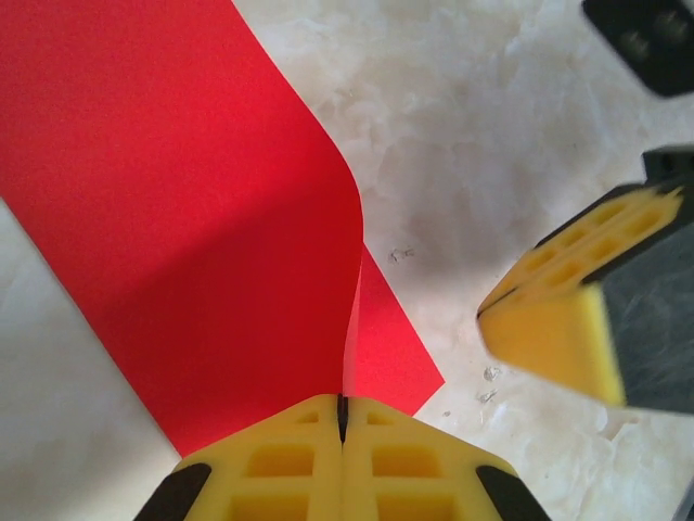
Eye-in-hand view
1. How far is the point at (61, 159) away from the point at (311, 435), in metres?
0.117 m.
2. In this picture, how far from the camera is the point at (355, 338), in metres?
0.163 m.
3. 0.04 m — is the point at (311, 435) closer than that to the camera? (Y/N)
N.
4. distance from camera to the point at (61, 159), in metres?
0.130 m.
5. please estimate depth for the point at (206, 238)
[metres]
0.147 m.
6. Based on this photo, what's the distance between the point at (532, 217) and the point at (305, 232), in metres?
0.132 m.
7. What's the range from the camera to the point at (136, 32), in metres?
0.146 m.
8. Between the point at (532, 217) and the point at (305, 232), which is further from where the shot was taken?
The point at (532, 217).
